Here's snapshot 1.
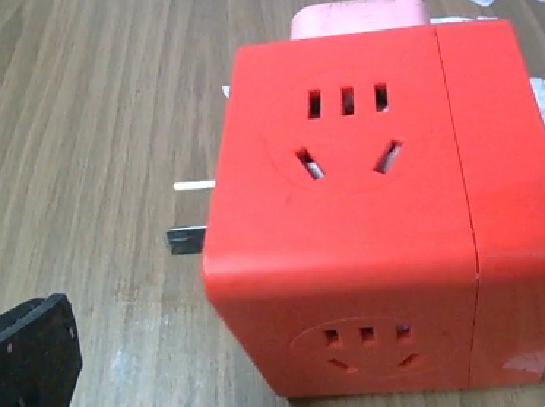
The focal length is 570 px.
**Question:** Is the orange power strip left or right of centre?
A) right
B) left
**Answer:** A

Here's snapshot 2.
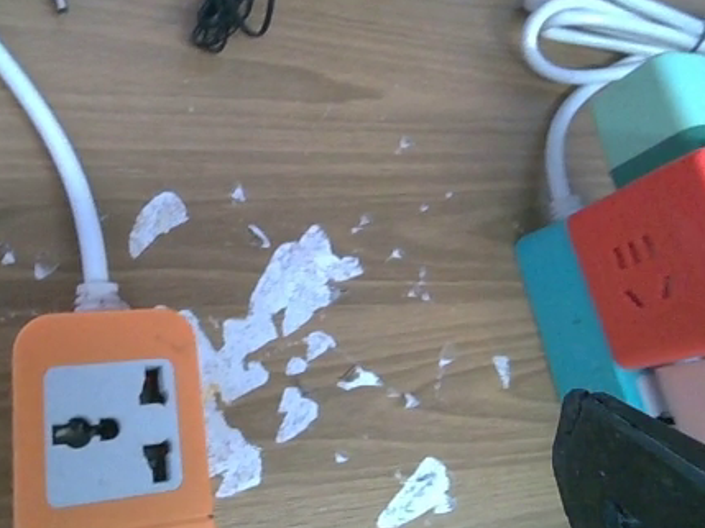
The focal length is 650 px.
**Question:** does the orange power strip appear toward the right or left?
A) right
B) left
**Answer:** B

